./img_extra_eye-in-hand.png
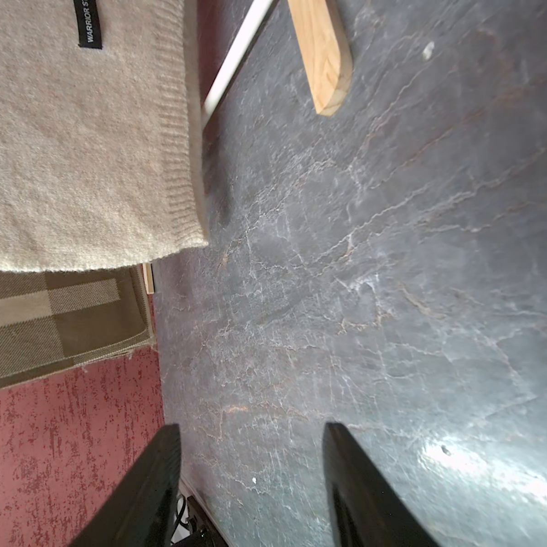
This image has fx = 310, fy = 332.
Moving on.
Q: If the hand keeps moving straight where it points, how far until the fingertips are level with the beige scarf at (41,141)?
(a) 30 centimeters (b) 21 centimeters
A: b
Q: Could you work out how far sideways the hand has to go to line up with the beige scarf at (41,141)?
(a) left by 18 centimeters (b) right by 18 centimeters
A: a
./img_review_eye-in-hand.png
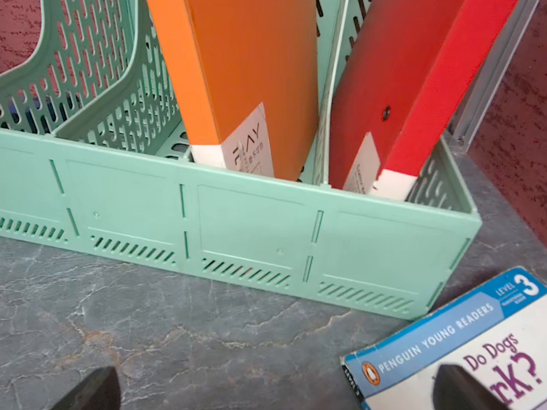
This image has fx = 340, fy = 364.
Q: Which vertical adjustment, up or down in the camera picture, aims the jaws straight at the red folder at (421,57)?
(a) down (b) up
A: b
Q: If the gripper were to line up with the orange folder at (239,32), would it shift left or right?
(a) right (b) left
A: b
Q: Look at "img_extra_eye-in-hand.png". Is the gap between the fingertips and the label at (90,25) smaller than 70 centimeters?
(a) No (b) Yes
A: b
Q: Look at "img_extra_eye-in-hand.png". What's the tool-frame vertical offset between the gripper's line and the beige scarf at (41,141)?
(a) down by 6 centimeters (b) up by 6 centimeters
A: b
